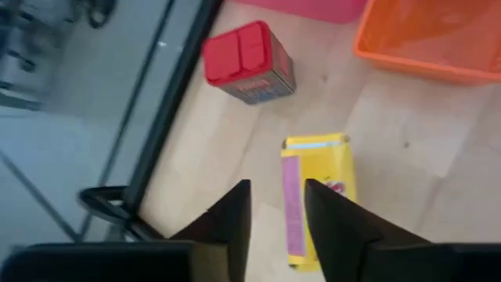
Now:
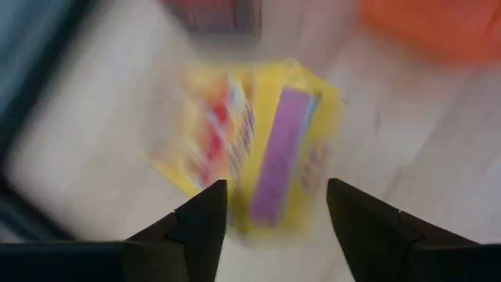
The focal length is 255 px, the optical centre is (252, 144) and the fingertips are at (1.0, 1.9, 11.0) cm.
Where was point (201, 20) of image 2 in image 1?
[254, 97]
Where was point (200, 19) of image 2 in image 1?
[253, 97]
